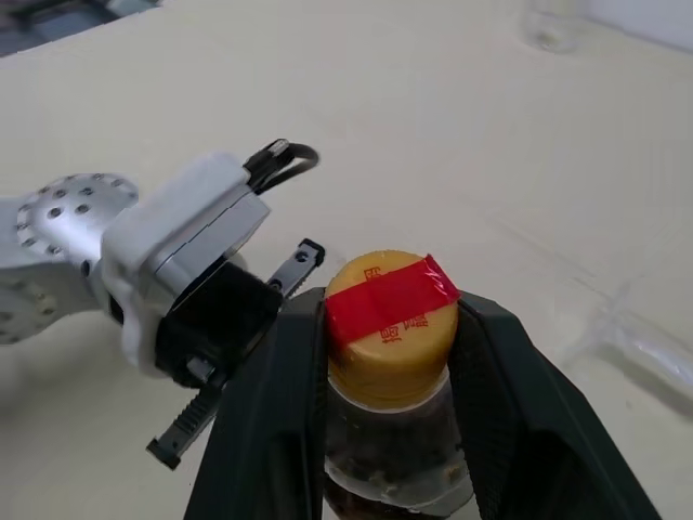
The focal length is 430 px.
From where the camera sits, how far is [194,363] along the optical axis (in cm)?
16.6

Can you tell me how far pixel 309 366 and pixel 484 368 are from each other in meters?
0.03

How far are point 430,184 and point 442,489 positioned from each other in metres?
0.31

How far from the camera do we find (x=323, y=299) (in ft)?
0.28

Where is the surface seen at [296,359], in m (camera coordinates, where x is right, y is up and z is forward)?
(-0.008, -0.016, 0.068)

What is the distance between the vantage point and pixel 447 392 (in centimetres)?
9.6

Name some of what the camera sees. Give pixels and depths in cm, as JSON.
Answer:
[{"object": "yellow cap", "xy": [396, 366], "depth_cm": 7.9}]

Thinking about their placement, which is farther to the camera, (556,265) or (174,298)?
(556,265)

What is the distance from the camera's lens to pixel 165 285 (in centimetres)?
13.7

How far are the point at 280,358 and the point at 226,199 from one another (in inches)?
3.50

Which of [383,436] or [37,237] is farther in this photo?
[37,237]

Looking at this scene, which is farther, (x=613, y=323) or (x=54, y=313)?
(x=613, y=323)

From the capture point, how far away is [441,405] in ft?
0.31

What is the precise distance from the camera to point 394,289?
0.09 m

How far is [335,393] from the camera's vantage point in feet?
0.31

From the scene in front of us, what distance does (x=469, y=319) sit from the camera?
3.17 inches

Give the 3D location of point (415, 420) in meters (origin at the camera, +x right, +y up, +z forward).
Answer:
(0.015, -0.036, 0.094)

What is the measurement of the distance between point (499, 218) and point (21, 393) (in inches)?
14.60
